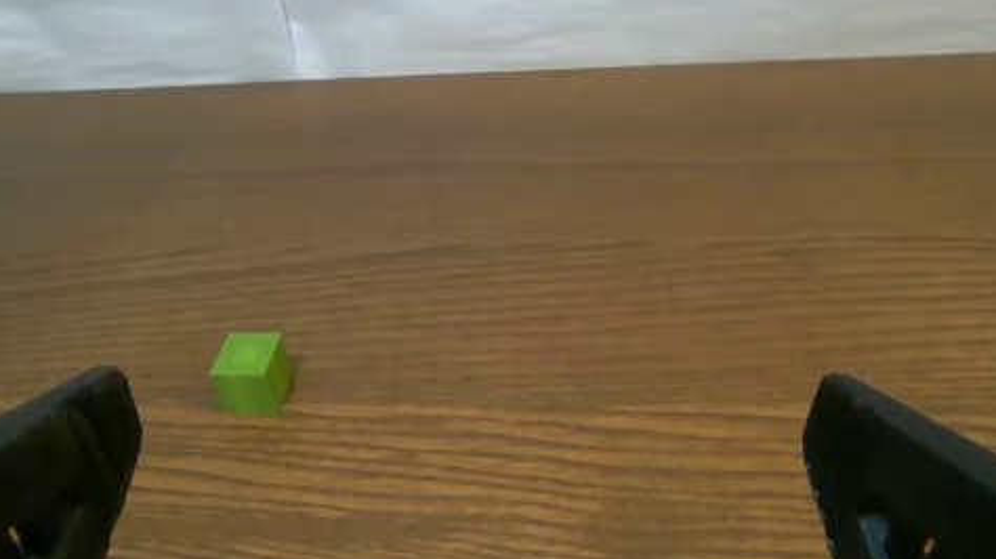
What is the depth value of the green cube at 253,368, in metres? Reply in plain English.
The range from the camera to the green cube at 253,368 is 0.309 metres.
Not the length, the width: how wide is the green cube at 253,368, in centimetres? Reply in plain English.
The physical width of the green cube at 253,368 comes out to 3.5 centimetres.
